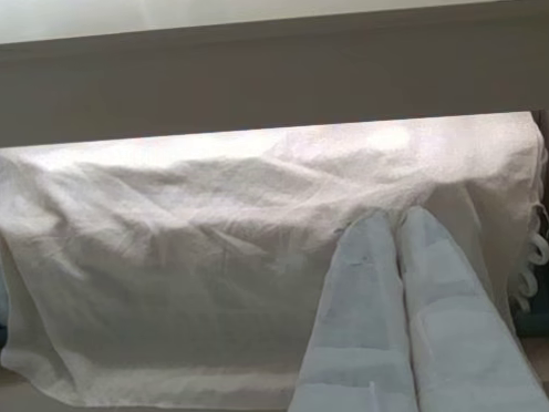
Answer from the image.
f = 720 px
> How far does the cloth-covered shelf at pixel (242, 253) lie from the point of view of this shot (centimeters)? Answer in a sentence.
The cloth-covered shelf at pixel (242, 253) lies at roughly 92.3 centimeters from the camera.
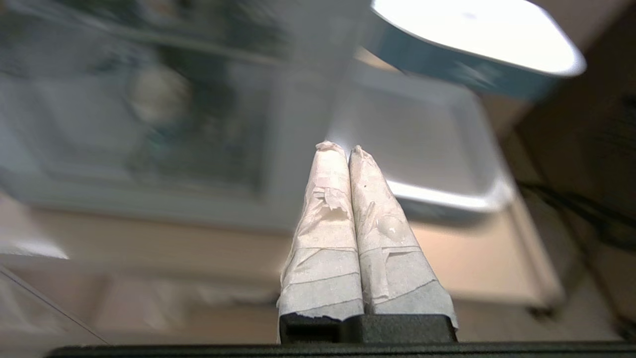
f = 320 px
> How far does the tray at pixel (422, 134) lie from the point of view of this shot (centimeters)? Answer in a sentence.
The tray at pixel (422, 134) lies at roughly 70.7 centimeters from the camera.
